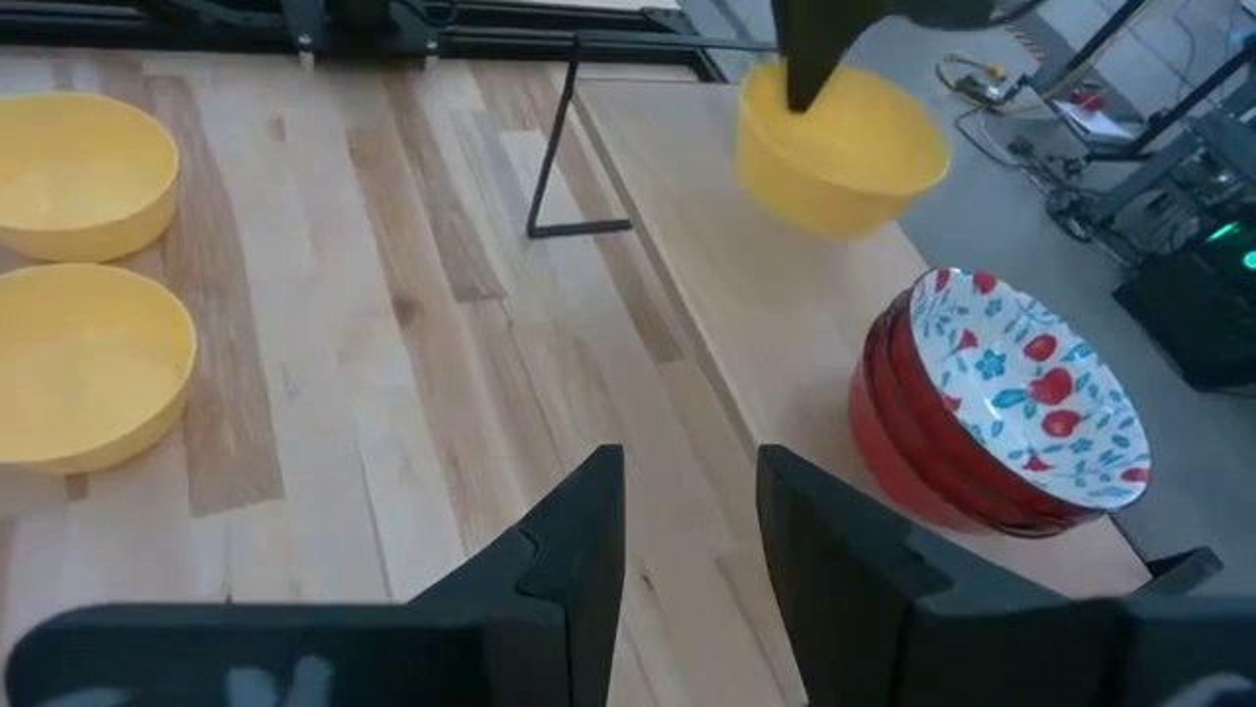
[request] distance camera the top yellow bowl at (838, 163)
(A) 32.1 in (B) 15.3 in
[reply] B
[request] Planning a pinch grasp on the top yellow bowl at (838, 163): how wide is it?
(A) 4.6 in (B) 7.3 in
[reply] A
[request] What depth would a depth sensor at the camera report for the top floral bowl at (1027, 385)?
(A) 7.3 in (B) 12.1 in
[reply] B
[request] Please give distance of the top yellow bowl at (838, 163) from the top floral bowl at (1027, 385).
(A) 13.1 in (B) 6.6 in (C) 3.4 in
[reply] B
